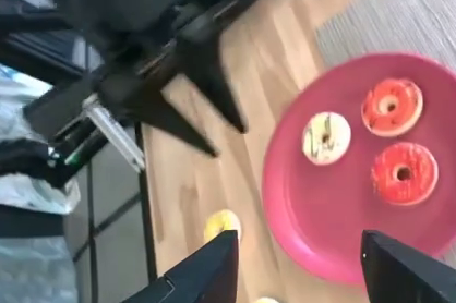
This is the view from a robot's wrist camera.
**Question:** Across and up/down, how far is the orange mini donut @ (392, 105) from where the TCP is pointing? No need to be exact.
**Answer:** right: 89 mm; up: 17 mm

**Question:** How far is the red-and-white donut @ (404, 168) from the end effector fingertips? No need to be exact.
**Answer:** 192 mm

**Question:** Distance between end-effector fingertips and the plate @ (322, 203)? No need to be exact.
**Answer:** 223 mm

**Question:** Report the distance the orange mini donut @ (392, 105) lies ahead of the fingertips along the gripper's heading. No need to be exact.
**Answer:** 205 mm

